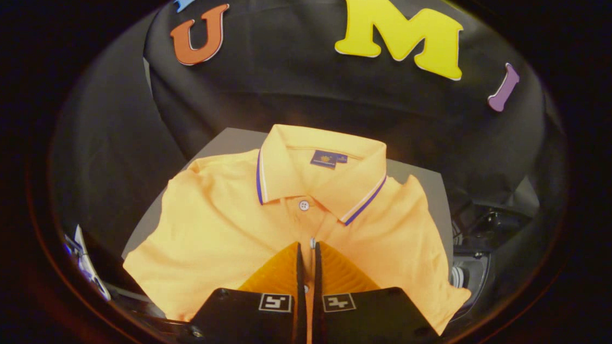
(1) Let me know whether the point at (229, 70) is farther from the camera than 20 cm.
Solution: yes
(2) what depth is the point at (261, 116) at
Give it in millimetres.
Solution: Around 592 mm.
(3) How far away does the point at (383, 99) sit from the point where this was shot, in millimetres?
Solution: Depth: 442 mm.
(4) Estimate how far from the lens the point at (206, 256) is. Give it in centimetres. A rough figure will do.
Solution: Its depth is about 13 cm.
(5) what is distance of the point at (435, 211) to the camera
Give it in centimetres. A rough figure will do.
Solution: It's roughly 18 cm from the lens.
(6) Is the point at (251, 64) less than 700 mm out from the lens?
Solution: yes
